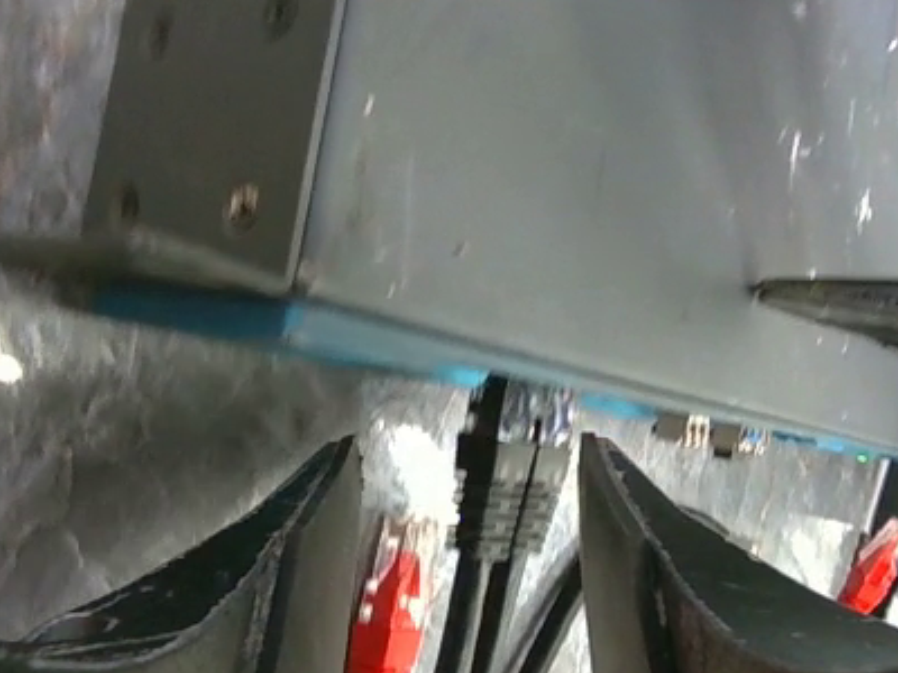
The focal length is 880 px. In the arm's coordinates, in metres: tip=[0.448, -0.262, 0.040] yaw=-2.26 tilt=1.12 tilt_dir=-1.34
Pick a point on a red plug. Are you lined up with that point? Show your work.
Red plug: pixel (387, 633)
Spot straight below the gripper: (344, 437)
Offset right in the image ≈ 0.005 m
Offset up in the image ≈ -0.039 m
Image right, in the arm's axes = (cos(yaw), sin(yaw)) = (cos(-2.26), sin(-2.26)) = (-0.636, -0.772)
Image up, in the arm's axes = (-sin(yaw), cos(yaw)) = (0.772, -0.636)
Move = offset right × image right + offset up × image up = 0.005 × (-0.636, -0.772) + (-0.039) × (0.772, -0.636) = (-0.033, 0.021) m
Goal = tip + move = (0.448, -0.262) + (-0.033, 0.021) = (0.415, -0.241) m
Distance to move = √((-0.033)² + 0.021²) = 0.039 m
Lined up (within 0.02 m)? 0.039 ≥ 0.02, so no
